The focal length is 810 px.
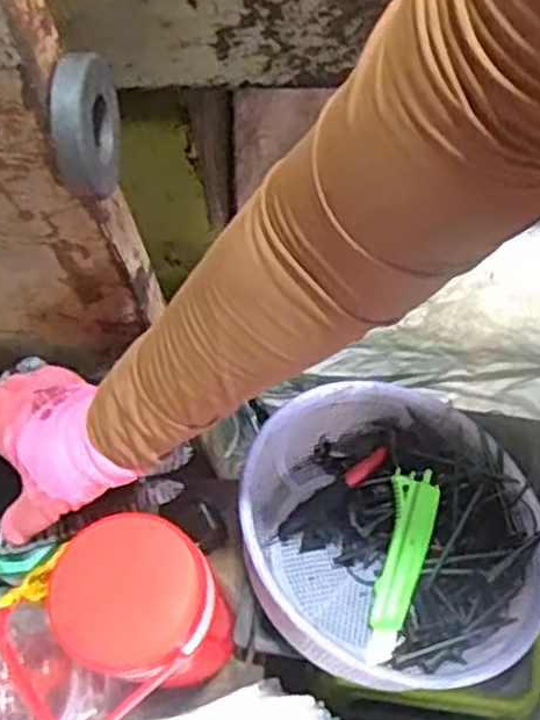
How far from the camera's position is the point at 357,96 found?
30.3 centimetres

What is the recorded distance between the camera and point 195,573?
0.557 metres

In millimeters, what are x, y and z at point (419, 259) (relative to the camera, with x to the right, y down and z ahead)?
(63, -42, 336)

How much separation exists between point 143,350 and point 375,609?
1.055 ft

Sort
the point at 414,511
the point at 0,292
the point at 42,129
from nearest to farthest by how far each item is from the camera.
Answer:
the point at 42,129, the point at 0,292, the point at 414,511

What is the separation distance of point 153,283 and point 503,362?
55.3cm

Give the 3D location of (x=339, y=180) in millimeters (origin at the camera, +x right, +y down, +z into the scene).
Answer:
(27, -68, 308)

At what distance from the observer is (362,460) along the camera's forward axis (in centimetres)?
73.9

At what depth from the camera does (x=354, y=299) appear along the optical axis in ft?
1.260

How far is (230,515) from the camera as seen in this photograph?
76.7 cm

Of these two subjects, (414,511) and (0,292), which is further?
(414,511)

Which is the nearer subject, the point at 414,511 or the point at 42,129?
the point at 42,129

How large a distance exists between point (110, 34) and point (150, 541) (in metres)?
0.359

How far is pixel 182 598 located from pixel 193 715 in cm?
16.7

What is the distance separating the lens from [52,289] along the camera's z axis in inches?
21.40

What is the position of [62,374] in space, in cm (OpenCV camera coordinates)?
(-14.2, 1.0, 57.8)

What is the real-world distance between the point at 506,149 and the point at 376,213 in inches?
2.43

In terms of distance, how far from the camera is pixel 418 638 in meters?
0.651

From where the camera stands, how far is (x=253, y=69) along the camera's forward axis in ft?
2.052

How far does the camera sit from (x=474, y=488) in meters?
0.706

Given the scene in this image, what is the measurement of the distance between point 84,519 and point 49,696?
170 mm

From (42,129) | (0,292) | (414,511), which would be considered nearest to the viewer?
(42,129)
